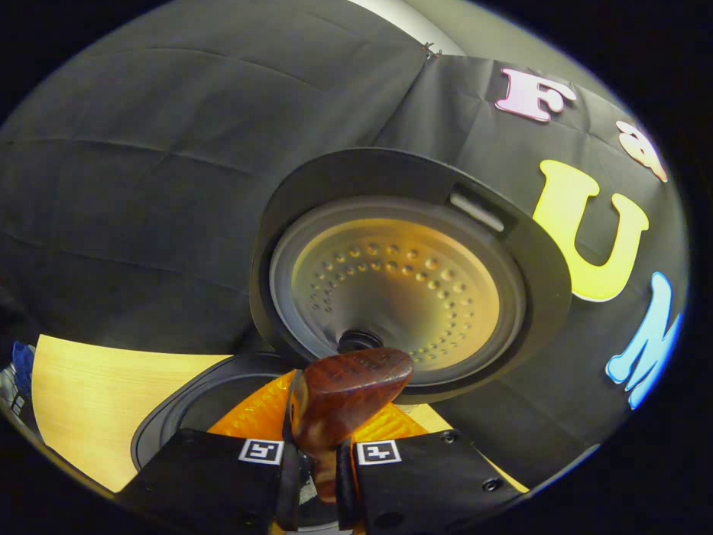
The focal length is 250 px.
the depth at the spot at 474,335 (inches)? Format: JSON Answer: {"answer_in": 6.0}
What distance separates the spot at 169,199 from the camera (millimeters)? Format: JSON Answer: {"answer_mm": 551}
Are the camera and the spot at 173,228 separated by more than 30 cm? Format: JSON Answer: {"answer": true}
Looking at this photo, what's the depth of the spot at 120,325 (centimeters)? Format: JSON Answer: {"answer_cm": 55.7}
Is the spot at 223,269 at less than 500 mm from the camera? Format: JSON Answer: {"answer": false}
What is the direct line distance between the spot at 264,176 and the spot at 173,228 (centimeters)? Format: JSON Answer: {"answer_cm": 36.1}
